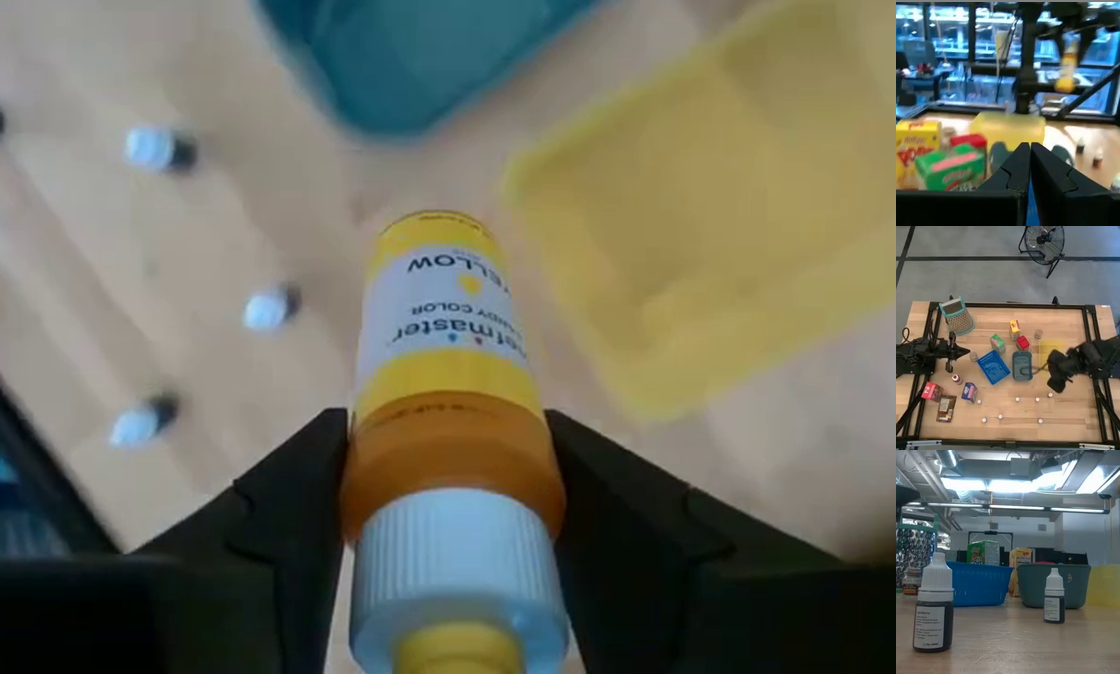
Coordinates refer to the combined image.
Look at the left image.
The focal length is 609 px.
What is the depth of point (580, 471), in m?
0.08
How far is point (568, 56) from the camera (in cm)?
29.2
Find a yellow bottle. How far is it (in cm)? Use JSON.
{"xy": [438, 366], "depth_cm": 9.3}
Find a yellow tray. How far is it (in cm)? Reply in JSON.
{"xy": [747, 206], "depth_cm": 29.3}
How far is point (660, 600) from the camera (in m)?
0.07
